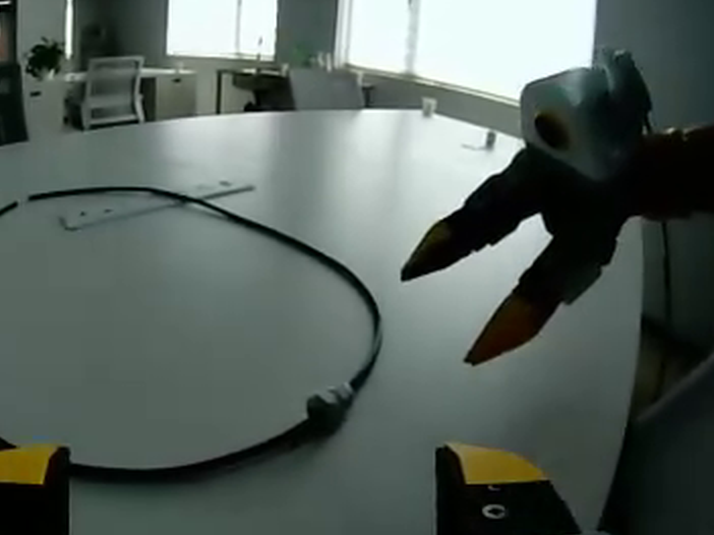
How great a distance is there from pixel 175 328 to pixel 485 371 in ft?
0.824

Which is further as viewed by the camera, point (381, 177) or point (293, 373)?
point (381, 177)

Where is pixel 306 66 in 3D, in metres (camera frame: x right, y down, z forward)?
(-0.361, -1.684, 3.319)

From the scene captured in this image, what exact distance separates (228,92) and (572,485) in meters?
3.926

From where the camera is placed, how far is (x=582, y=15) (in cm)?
190.9

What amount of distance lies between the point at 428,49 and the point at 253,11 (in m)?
1.995

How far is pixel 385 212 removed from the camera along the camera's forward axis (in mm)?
628

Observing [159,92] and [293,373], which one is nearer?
[293,373]

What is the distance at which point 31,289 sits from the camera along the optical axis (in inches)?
12.11

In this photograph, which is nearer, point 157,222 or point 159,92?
point 157,222

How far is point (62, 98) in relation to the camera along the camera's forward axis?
2.714 m

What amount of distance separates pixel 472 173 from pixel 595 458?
0.803 metres

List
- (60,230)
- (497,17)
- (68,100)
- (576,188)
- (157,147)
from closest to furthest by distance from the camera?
(576,188), (60,230), (157,147), (497,17), (68,100)

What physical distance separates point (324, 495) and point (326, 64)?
344.4 cm

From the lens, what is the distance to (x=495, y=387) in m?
0.320

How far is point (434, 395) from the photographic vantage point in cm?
30.2

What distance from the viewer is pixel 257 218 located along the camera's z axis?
53.4 centimetres

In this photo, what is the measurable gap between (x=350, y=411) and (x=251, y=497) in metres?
0.092

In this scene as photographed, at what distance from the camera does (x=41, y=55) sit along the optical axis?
9.031 ft

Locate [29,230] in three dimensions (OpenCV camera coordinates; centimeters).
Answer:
(-38.4, -4.4, 40.2)

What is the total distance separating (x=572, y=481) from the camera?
0.242 meters

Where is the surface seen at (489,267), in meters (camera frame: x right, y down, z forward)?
(0.165, 0.000, 0.518)

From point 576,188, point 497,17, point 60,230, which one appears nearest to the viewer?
point 576,188
